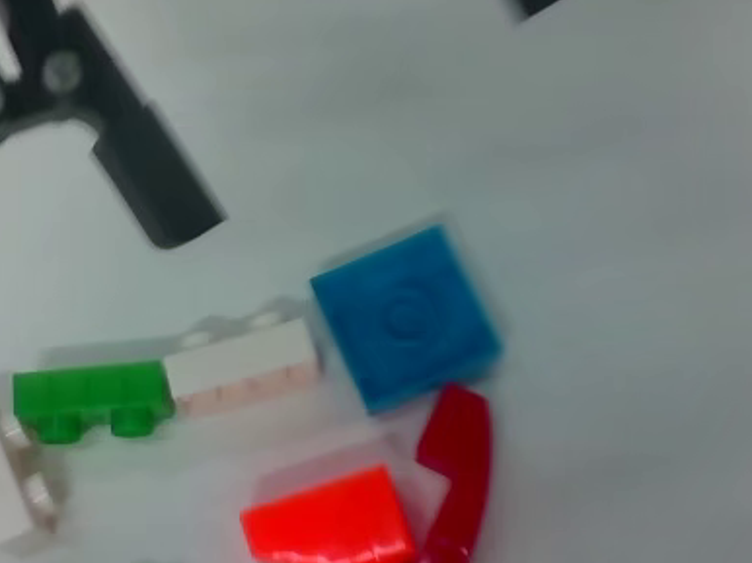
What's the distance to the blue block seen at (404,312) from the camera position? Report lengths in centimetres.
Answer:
~25.5cm
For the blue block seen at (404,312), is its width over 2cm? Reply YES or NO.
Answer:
YES
